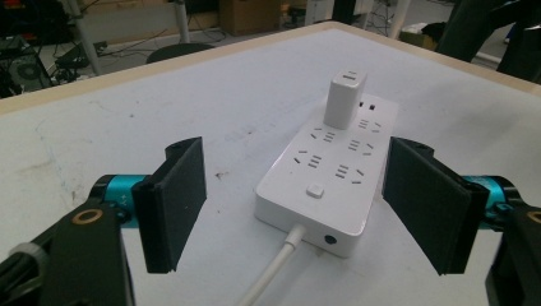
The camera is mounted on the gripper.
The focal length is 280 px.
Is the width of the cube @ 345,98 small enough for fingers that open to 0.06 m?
Yes
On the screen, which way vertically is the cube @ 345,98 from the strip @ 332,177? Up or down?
Up
